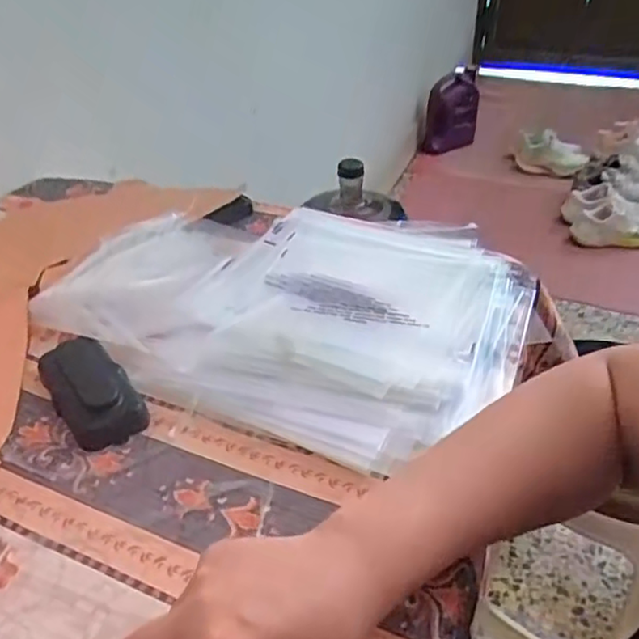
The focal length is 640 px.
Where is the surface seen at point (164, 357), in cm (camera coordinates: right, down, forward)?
(-11.8, 2.9, 48.9)

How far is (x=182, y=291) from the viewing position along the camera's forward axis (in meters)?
0.543

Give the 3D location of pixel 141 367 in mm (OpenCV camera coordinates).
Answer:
(-136, 37, 489)

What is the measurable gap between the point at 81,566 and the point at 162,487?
66mm

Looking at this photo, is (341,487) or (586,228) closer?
(341,487)

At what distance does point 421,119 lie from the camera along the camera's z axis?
6.978 ft

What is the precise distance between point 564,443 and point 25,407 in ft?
1.221

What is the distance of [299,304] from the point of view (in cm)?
53.8

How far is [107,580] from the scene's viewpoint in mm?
367

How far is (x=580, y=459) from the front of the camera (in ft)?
1.164

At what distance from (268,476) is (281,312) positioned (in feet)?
0.507

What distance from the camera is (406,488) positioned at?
33.2cm

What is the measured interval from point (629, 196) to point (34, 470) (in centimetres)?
198.5

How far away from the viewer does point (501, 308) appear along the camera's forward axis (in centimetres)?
53.3

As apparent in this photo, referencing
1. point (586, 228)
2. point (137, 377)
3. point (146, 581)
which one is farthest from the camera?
point (586, 228)

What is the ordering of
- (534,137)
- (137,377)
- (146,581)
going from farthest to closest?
(534,137) > (137,377) > (146,581)

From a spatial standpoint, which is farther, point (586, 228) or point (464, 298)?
point (586, 228)

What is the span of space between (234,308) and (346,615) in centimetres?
30.5

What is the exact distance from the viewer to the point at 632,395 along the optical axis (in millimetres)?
361

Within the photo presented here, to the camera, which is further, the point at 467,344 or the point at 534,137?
the point at 534,137

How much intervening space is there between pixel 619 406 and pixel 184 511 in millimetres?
266

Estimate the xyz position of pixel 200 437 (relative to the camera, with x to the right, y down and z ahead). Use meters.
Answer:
(-0.083, 0.082, 0.446)

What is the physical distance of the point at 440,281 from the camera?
56.0 cm
